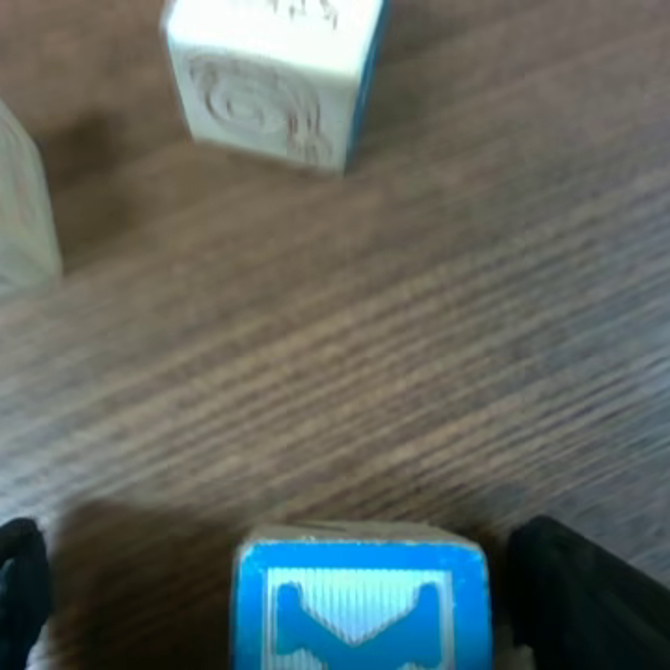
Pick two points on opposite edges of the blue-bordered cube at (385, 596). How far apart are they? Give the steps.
True span ≈ 3.0 cm
Edge pixels: (233, 596), (488, 596)
Apparent span = 488 - 233 = 255 px
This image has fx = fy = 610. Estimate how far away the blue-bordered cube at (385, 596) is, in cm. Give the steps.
Distance from the camera = focal length * true span / apparent span = 610 * 3.0 / 255 = 7.2 cm
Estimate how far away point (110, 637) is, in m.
0.098
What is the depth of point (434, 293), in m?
0.111
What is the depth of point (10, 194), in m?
0.097
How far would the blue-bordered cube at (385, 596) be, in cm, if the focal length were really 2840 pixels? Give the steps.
Distance from the camera = focal length * true span / apparent span = 2840 * 3.0 / 255 = 33.4 cm
